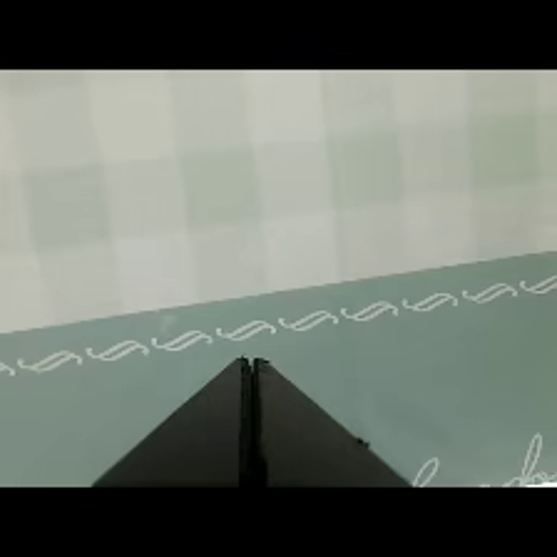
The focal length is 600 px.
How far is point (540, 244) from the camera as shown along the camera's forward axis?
1.134 feet

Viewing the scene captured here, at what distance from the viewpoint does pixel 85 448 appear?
332mm

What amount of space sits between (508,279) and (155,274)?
0.202 meters

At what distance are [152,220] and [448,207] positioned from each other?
164 mm

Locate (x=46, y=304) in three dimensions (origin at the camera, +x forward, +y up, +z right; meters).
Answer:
(0.318, -0.009, -0.114)

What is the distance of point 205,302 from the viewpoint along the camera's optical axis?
1.077 feet

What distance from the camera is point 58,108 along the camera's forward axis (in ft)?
0.991

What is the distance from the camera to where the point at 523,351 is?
1.164ft

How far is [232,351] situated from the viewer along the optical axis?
1.099 ft

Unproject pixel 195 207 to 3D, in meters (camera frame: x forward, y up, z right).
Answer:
(0.319, 0.043, -0.034)

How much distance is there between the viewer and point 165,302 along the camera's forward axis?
325 millimetres

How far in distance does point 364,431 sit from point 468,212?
140mm

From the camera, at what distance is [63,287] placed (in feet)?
1.043

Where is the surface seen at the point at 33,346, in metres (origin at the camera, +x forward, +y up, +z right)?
(0.321, -0.032, -0.122)

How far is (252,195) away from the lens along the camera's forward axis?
1.054ft

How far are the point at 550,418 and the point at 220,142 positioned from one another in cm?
25.6

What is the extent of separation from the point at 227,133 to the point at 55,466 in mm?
205

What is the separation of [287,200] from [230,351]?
9.0cm
